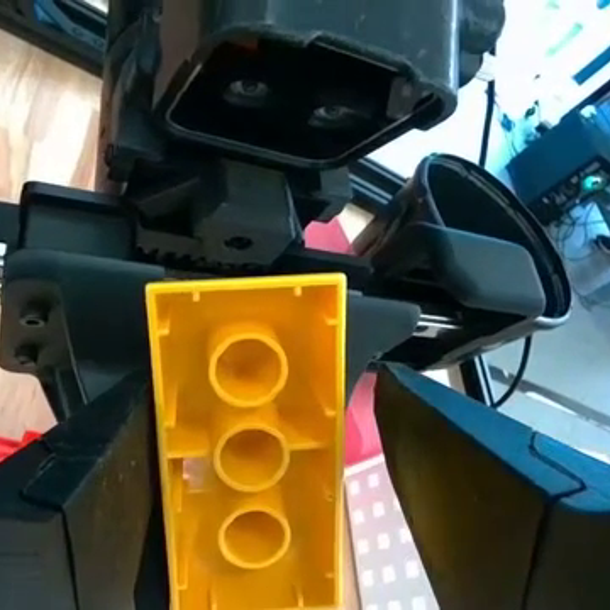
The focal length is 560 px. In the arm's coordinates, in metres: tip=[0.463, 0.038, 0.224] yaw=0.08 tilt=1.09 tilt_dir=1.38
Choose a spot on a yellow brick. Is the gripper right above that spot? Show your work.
Yellow brick: at (248, 443)
Going straight down, the gripper lands at: (281, 396)
Error right in the picture ≈ -0.009 m
Error up in the picture ≈ -0.012 m
Picture right, in the arm's axes = (cos(yaw), sin(yaw)) = (cos(0.08), sin(0.08)) = (0.997, 0.080)
Picture up, in the arm's axes = (-sin(yaw), cos(yaw)) = (-0.080, 0.997)
Move = error right × picture right + error up × picture up = -0.009 × (0.997, 0.080) + (-0.012) × (-0.080, 0.997) = (-0.008, -0.013) m
Goal = tip + move = (0.463, 0.038) + (-0.008, -0.013) = (0.455, 0.025) m
Distance to move = √((-0.008)² + (-0.013)²) = 0.015 m
Lined up (within 0.02 m)? 0.015 < 0.02, so yes
